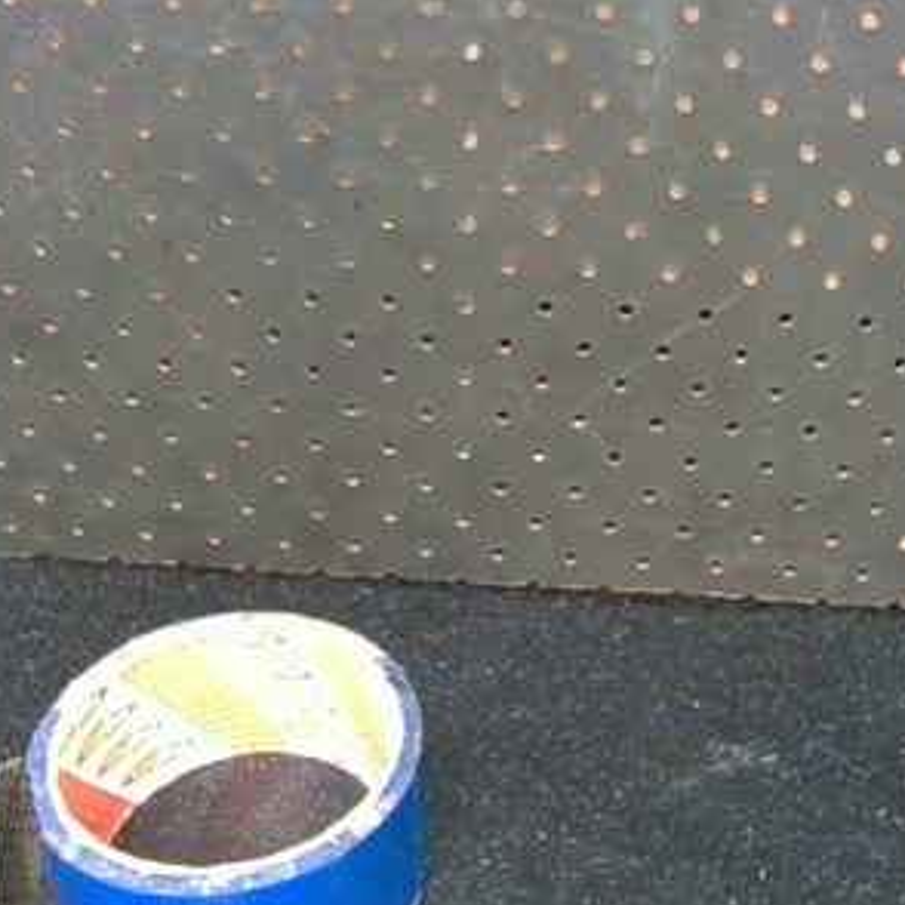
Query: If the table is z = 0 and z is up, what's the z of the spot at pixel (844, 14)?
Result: It's 0.190 m up.
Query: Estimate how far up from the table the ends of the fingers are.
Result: The drop is 0.154 m.
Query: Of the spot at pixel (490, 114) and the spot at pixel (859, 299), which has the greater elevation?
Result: The spot at pixel (490, 114) is higher.
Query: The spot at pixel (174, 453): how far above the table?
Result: It's 0.045 m up.
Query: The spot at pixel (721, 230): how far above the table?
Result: It's 0.129 m up.
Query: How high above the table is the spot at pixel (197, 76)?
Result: Its height is 0.168 m.
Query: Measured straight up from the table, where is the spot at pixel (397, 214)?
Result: It's 0.129 m up.
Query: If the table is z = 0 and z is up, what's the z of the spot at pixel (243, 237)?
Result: It's 0.120 m up.
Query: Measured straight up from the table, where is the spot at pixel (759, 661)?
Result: Its height is 0.000 m.
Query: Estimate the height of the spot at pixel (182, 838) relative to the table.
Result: It's 0.000 m up.
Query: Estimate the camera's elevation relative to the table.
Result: The camera is at 0.233 m.
